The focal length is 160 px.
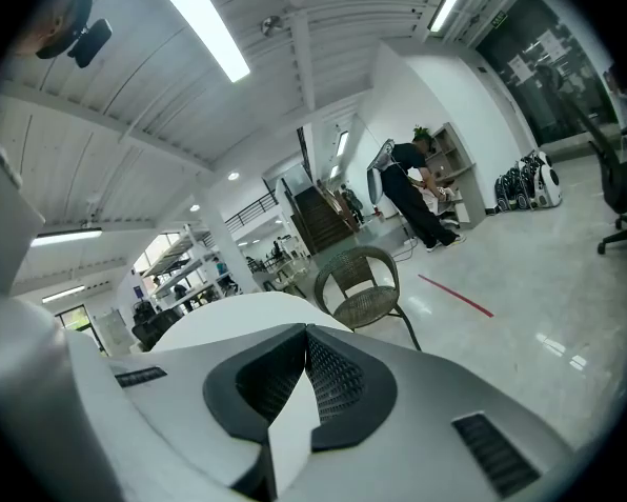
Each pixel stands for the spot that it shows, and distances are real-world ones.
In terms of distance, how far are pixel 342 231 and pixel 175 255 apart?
377.7 centimetres

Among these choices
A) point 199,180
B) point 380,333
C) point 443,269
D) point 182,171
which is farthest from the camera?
point 199,180

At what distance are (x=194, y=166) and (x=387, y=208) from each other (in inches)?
145.13

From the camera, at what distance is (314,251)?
13.292 ft

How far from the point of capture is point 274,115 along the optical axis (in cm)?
184.4

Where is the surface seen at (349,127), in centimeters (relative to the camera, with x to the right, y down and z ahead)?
(86.8, -284.7, 308.1)

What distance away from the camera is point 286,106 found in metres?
1.795

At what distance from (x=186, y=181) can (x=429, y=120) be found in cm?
370.5

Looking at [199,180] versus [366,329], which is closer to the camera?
[366,329]

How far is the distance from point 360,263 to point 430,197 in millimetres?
1488

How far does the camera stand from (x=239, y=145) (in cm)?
201.9

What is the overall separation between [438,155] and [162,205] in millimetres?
4480

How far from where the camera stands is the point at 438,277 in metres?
1.151

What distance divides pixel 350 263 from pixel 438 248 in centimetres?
125.6

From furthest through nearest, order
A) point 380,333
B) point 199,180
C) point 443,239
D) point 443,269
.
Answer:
point 199,180
point 443,239
point 443,269
point 380,333

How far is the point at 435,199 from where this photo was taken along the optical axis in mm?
1594

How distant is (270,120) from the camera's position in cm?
192.5

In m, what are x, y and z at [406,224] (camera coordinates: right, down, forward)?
(1.426, -0.392, 2.231)

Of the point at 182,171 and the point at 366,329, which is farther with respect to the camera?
the point at 182,171

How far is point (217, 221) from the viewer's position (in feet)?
7.308

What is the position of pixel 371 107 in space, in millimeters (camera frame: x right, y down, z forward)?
(1058, -2506, 2129)

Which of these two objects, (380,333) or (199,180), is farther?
(199,180)

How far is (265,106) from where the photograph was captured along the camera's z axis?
5.334 feet
